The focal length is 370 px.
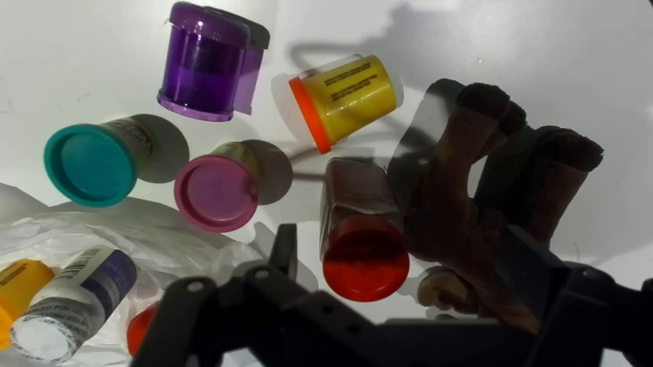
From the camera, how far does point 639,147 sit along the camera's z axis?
0.278 metres

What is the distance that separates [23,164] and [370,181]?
256mm

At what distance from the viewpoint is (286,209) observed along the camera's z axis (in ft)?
0.966

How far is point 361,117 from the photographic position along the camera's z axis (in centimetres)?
22.6

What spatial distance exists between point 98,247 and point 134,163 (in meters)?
0.107

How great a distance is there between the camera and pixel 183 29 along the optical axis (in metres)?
0.207

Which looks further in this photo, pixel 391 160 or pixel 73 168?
pixel 391 160

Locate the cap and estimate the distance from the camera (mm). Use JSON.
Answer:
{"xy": [367, 276], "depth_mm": 187}

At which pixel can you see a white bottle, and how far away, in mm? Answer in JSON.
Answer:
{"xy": [77, 306], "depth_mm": 240}

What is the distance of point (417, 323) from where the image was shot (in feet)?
0.320

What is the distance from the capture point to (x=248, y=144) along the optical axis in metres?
0.274

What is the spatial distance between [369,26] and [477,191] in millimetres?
147

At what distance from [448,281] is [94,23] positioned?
1.033ft

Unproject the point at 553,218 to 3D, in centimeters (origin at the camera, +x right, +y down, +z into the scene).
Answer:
(14.3, 2.1, 23.9)

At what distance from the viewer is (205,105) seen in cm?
22.4

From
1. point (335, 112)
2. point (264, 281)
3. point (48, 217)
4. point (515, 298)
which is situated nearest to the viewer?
point (264, 281)

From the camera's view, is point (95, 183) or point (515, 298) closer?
point (95, 183)

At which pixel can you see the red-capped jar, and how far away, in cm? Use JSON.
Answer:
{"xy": [362, 225], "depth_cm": 18.3}

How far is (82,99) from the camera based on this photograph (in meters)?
0.260

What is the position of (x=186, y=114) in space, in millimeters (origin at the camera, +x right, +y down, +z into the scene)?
(-85, -42, 222)
